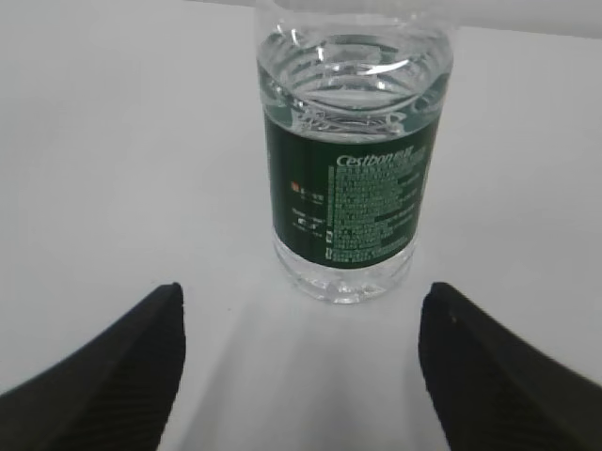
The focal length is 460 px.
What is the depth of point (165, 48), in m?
0.374
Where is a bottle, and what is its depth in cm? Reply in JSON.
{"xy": [354, 70], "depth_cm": 12.8}
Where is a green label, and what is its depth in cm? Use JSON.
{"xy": [345, 199], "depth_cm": 14.6}
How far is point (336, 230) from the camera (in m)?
0.155
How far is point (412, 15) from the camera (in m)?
0.421
